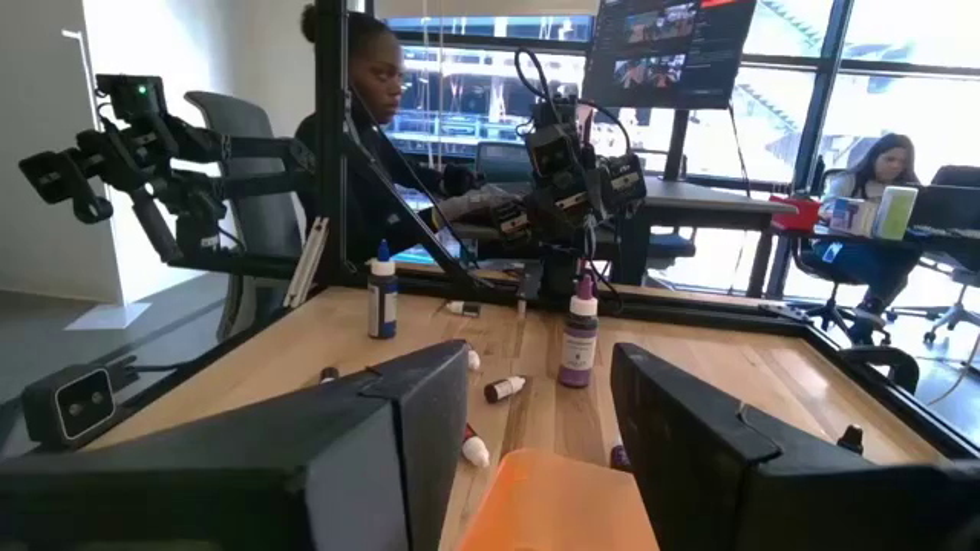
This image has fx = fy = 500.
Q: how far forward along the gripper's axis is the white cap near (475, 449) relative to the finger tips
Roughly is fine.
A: Around 0.23 m
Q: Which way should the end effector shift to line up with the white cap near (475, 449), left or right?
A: Left
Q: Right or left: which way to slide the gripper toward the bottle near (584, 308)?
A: Right
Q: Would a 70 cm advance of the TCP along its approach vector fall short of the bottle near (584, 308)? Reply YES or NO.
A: NO
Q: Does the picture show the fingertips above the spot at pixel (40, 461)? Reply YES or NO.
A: YES
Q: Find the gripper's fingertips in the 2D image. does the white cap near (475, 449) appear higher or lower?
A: Lower
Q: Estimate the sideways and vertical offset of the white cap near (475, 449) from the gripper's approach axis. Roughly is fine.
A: 0.03 m to the left / 0.21 m down
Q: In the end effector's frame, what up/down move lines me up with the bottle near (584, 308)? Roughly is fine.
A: 0.16 m down
